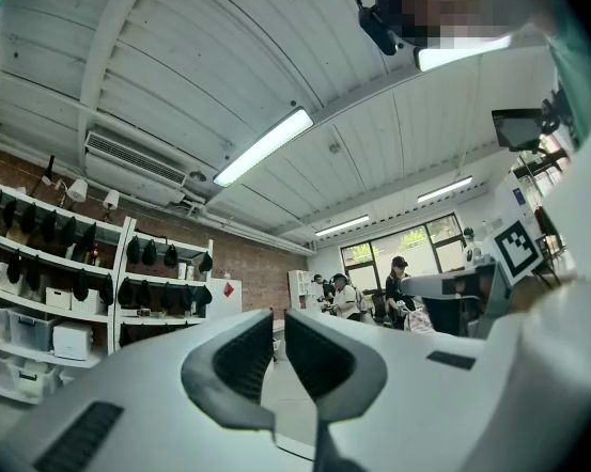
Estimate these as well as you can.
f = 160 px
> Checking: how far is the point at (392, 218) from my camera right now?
around 4.37 meters
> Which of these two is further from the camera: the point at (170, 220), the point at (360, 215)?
the point at (360, 215)
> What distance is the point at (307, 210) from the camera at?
around 3.55 meters
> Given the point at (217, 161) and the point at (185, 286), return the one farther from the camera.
the point at (217, 161)
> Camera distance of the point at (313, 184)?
around 2.68 meters
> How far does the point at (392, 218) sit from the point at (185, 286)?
around 5.06 meters
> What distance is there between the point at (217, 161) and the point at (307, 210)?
around 2.15 meters
